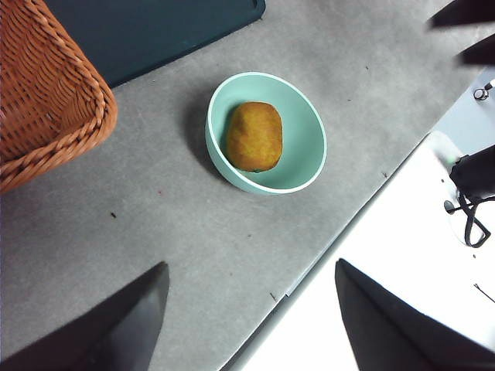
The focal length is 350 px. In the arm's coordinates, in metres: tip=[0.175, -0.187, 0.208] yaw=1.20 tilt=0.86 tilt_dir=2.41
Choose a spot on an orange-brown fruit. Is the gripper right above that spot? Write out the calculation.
Orange-brown fruit: at (254, 137)
Going straight down, the gripper lands at: (167, 315)
Error right in the picture ~ 0.056 m
Error up in the picture ~ 0.152 m
Picture right, in the arm's axes = (cos(yaw), sin(yaw)) = (cos(1.20), sin(1.20)) = (0.362, 0.932)
Picture up, in the arm's axes = (-sin(yaw), cos(yaw)) = (-0.932, 0.362)
Move = error right * picture right + error up * picture up = 0.056 * (0.362, 0.932) + 0.152 * (-0.932, 0.362) = (-0.121, 0.107) m
New position = tip + move = (0.175, -0.187) + (-0.121, 0.107) = (0.054, -0.080) m
Distance to move = sqrt((-0.121)**2 + 0.107**2) = 0.162 m
Lined up (within 0.02 m)? 0.162 >= 0.02, so no
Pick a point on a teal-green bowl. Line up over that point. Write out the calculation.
Teal-green bowl: at (303, 165)
Going straight down, the gripper lands at: (167, 315)
Error right in the picture ~ 0.111 m
Error up in the picture ~ 0.137 m
Picture right, in the arm's axes = (cos(yaw), sin(yaw)) = (cos(1.20), sin(1.20)) = (0.362, 0.932)
Picture up, in the arm's axes = (-sin(yaw), cos(yaw)) = (-0.932, 0.362)
Move = error right * picture right + error up * picture up = 0.111 * (0.362, 0.932) + 0.137 * (-0.932, 0.362) = (-0.088, 0.153) m
New position = tip + move = (0.175, -0.187) + (-0.088, 0.153) = (0.087, -0.034) m
Distance to move = sqrt((-0.088)**2 + 0.153**2) = 0.177 m
Lined up before moving (within 0.02 m)? 0.177 >= 0.02, so no
